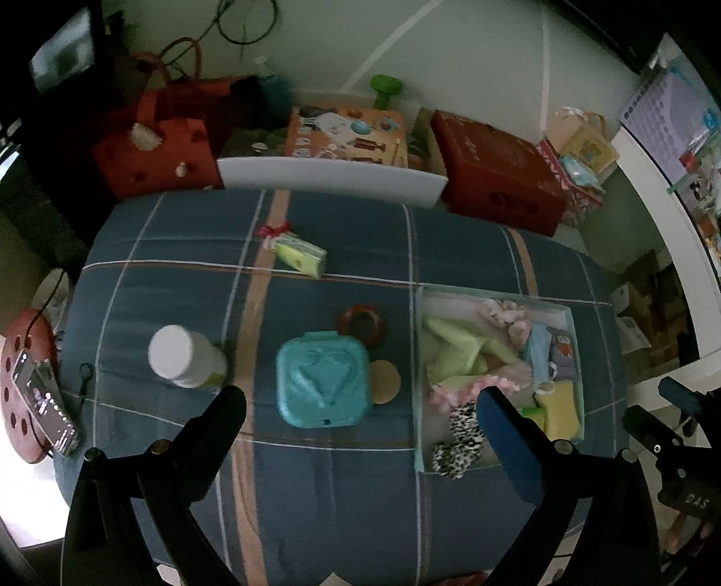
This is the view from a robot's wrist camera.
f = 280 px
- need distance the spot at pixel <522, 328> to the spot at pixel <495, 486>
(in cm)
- Somewhere around 22.1 centimeters.
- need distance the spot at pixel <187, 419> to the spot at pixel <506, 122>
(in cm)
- Somewhere around 94.3 centimeters.
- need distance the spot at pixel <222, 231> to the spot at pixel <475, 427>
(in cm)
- Somewhere around 42.1 centimeters.
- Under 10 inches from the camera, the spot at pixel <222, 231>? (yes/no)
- no
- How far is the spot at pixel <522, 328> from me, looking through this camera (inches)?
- Roughly 13.0 inches from the viewpoint.
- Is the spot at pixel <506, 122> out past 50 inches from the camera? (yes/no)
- no
